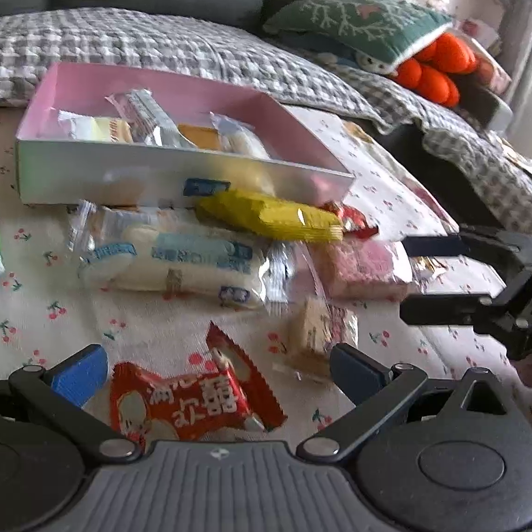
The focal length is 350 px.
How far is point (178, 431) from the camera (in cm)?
11.8
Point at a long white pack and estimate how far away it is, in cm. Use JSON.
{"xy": [174, 266], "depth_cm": 18.5}
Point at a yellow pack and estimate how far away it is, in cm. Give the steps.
Location: (267, 215)
Opposite edges: (265, 237), (275, 197)
Apparent size = √((275 - 265)² + (237 - 197)²) = 41 px
Real size ≈ 2.2 cm
Distance from the camera = focal length · real size / apparent size = 350 · 2.2 / 41 = 18.8 cm
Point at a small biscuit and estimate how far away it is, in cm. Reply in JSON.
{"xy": [319, 331], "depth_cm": 17.2}
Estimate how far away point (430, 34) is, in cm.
60.9
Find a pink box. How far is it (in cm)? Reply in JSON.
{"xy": [174, 173], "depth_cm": 21.6}
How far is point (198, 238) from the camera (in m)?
0.19
